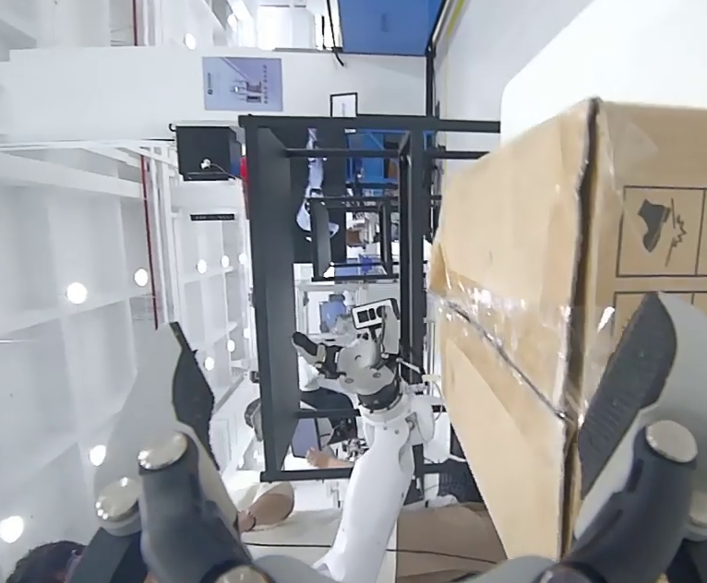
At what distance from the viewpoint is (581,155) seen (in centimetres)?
15.6

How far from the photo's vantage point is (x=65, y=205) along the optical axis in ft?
15.064

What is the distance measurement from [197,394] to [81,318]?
17.392ft

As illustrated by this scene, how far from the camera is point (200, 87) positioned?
11.771ft

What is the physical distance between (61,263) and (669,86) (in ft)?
17.019

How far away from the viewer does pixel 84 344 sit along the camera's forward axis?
15.610 feet

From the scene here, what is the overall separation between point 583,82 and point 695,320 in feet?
1.598

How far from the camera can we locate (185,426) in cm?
9.3

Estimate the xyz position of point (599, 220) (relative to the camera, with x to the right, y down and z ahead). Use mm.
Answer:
(91, -24, 155)

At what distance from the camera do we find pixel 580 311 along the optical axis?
0.550ft

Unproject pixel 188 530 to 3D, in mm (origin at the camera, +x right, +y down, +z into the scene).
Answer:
(-24, 36, 72)

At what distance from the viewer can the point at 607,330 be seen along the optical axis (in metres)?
0.163

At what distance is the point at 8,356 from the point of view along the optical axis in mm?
3991

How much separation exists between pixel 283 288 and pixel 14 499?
4.147 m

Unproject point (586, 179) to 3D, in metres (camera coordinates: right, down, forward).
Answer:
(0.089, -0.041, 0.160)

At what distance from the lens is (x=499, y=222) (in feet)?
0.857

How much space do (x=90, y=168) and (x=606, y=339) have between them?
18.099ft

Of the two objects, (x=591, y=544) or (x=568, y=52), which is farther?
(x=568, y=52)

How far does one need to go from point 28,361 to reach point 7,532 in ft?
4.370

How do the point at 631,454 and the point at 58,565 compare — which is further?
the point at 58,565

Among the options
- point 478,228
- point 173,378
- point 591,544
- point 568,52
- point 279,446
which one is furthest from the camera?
point 279,446

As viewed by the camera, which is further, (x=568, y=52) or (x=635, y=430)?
(x=568, y=52)

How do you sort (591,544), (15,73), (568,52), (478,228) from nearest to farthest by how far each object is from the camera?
(591,544) < (478,228) < (568,52) < (15,73)
